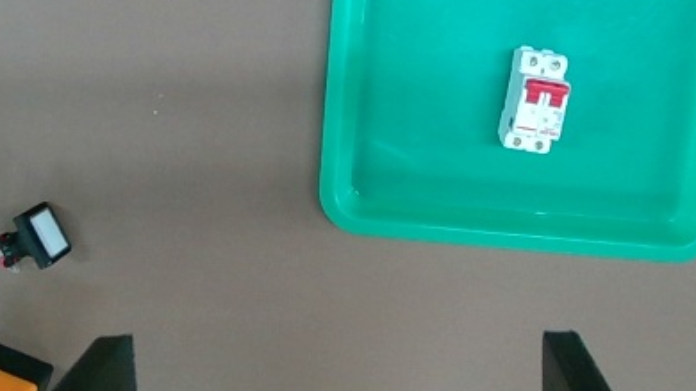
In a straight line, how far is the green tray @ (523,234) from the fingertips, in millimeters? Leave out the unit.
426

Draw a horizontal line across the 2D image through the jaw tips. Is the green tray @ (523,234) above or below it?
above

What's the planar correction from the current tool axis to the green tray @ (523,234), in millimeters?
129 to the right, 102 down

